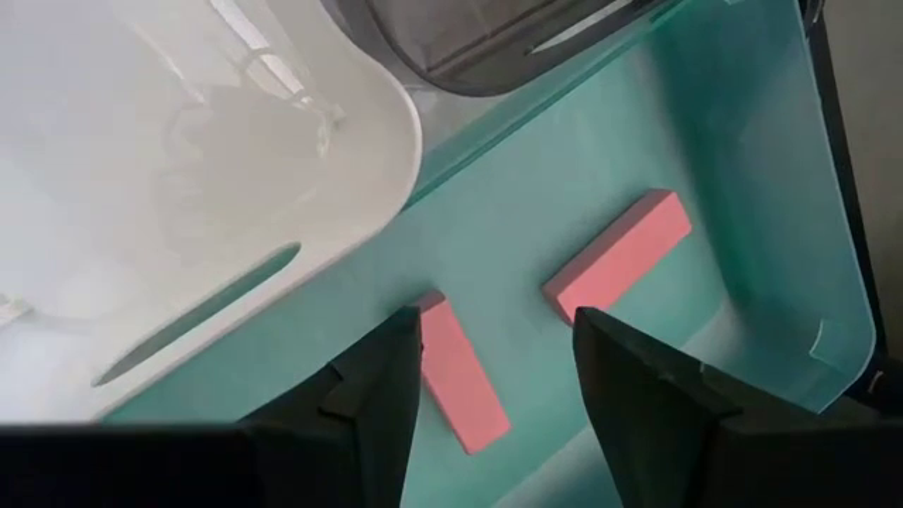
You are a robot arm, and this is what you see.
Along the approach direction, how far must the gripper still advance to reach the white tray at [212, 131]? 66mm
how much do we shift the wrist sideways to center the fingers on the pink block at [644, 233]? 78mm right
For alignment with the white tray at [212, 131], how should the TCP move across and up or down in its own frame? 92mm left; 40mm up
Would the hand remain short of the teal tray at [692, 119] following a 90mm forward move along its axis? yes
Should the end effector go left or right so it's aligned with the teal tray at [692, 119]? right
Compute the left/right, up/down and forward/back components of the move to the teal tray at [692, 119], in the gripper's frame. 99mm right; 40mm up; 119mm forward
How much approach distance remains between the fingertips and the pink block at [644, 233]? 104mm
